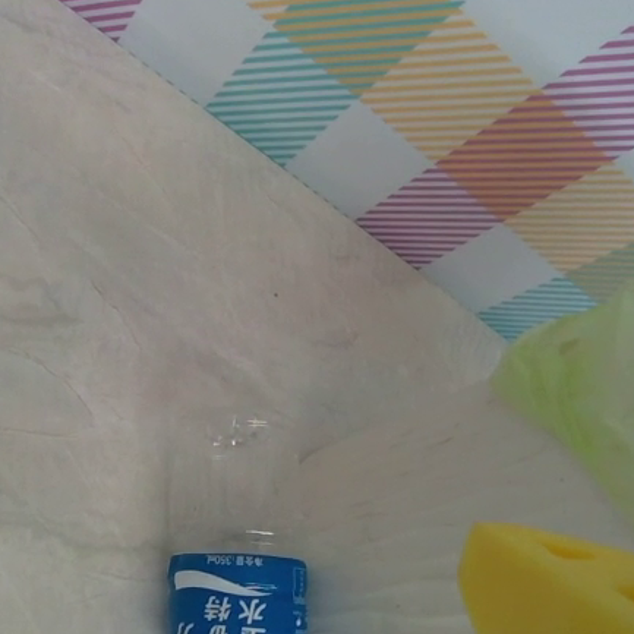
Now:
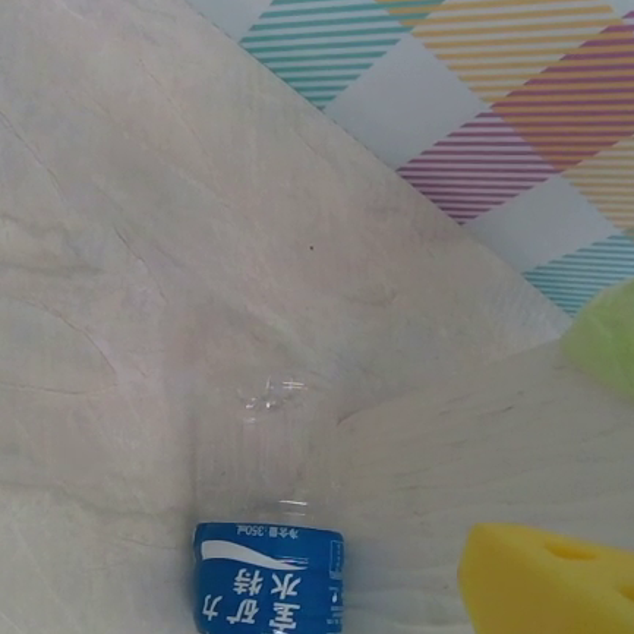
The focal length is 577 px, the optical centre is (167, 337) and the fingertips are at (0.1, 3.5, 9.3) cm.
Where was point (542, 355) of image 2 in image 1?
[475, 390]
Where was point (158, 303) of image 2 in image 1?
[132, 350]
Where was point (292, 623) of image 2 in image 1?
out of view
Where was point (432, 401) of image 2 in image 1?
[384, 435]
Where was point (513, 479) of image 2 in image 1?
[451, 504]
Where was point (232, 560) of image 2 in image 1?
[202, 588]
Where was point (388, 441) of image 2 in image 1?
[345, 473]
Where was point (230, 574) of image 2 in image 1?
[201, 602]
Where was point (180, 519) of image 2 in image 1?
[155, 552]
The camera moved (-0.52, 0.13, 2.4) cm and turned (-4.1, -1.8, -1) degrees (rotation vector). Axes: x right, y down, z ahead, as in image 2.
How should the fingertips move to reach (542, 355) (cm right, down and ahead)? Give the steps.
In image 1: (475, 390)
Lens distortion: small
With the camera's turn undone = (475, 390) rotated by (4.1, 1.8, 1) degrees = (497, 355)
Disparity in x = 497 − 542 = -45 px
Pixels from centre = 497 − 167 = 330 px
Depth = (focal length × move right − pixels from centre × move ahead) ÷ disparity = (577 × (-0.52) − 330 × 2.4) ÷ (-45) = (-300.04 − 792) ÷ (-45) = -1092.04 ÷ (-45) = 24.3 cm
Right of the camera ≈ 16.0 cm
Down from the camera ≈ 0.8 cm
From the fingertips = (right, down, depth) − fingertips = (16.0, 0.8, 24.3) − (0.1, 3.5, 9.3) = (15.9, -2.7, 15.0) cm
Between the fingers? no
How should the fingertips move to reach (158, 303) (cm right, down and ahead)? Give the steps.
In image 1: (132, 350)
Lens distortion: small
With the camera's turn undone = (132, 350) rotated by (4.1, 1.8, 1) degrees = (150, 308)
Disparity in x = 150 − 158 = -8 px, too small to triangulate
Depth by eye ≈ 31.8 cm
Right of the camera = (x − centre x) × depth ÷ focal length = (158 − 167) × 31.8 ÷ 577 = -0.5 cm
Down from the camera = (y − centre y) × depth ÷ focal length = (303 − 337) × 31.8 ÷ 577 = -1.9 cm
From the fingertips = (right, down, depth) − fingertips = (-0.5, -1.9, 31.8) − (0.1, 3.5, 9.3) = (-0.6, -5.4, 22.5) cm
Between the fingers? no
